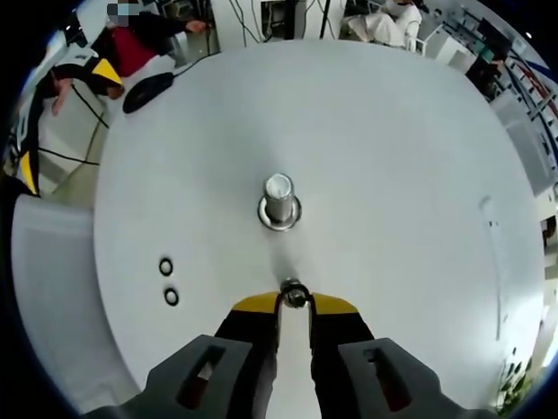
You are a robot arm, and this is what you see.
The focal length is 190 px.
Checking: how far is the small bolt at 294,295 from my camera right now? (in cm)
Answer:
Estimated at 11.8 cm.
Checking: how far is the large bolt at 280,200 from my camera right now? (in cm)
Answer:
Estimated at 11.1 cm.
Checking: how far is the spot at 392,215 from my camera right now? (in cm)
Answer:
Estimated at 17.3 cm.
